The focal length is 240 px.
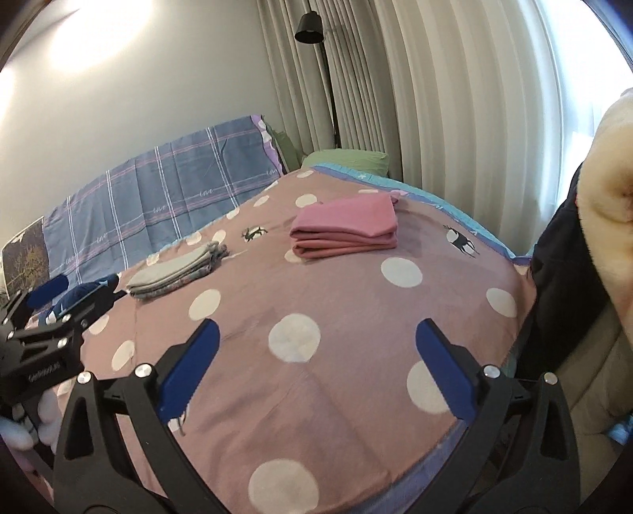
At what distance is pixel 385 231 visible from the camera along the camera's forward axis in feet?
1.402

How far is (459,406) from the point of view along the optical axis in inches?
2.40

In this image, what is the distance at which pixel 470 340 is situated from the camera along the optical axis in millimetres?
267

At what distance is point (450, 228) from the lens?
0.512m

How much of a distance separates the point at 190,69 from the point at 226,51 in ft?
0.885

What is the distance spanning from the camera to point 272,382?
0.252m

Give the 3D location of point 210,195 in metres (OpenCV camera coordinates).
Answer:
(-0.524, -0.273, 1.093)

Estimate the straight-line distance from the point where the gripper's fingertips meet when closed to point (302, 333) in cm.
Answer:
18.8

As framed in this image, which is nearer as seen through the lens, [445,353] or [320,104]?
[445,353]

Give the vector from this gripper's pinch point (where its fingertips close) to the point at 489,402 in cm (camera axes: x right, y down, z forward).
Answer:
(5.0, 0.8, -8.2)

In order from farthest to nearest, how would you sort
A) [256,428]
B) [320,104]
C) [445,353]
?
[320,104] > [256,428] > [445,353]

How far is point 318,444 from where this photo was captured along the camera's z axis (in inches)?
7.23

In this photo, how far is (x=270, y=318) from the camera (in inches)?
13.07

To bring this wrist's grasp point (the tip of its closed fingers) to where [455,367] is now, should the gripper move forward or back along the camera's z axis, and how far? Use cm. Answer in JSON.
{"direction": "back", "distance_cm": 6.0}

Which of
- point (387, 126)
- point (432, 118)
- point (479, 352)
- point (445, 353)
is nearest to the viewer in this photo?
point (445, 353)

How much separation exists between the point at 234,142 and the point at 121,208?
700 millimetres

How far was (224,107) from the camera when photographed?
1238 mm

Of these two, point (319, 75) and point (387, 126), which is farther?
point (319, 75)

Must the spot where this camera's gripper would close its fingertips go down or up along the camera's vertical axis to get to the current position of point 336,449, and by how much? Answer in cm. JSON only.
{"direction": "down", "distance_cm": 15.7}

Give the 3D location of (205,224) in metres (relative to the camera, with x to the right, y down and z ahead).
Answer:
(-0.524, -0.124, 1.051)

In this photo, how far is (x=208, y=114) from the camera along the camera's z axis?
1193 mm

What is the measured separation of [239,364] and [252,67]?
5.611 feet

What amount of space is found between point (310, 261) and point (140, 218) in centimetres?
98.5

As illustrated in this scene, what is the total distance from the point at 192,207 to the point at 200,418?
1.033m

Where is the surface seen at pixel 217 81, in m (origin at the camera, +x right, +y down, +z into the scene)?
(-0.619, -1.052, 1.148)

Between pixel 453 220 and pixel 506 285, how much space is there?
0.816 feet

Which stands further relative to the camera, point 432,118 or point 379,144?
point 379,144
